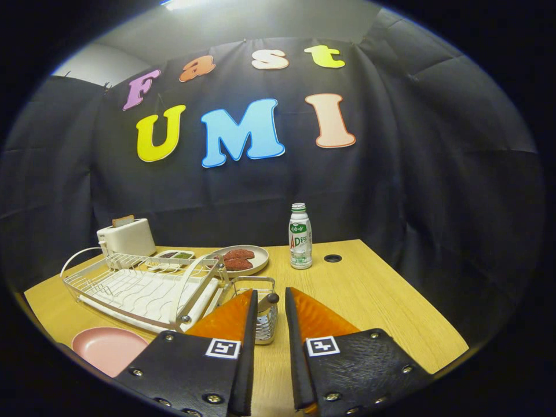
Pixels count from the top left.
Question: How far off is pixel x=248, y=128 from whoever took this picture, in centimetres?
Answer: I'd say 68.1 centimeters.

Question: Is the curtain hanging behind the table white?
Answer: No, the curtain is black.

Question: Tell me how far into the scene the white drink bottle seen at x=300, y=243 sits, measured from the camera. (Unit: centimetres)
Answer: Estimated at 46.2 centimeters.

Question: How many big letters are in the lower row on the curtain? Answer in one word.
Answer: Three

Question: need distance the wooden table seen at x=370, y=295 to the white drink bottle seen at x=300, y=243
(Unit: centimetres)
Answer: I get 22.3 centimeters.

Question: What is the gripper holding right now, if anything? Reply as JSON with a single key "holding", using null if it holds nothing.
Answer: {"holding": null}

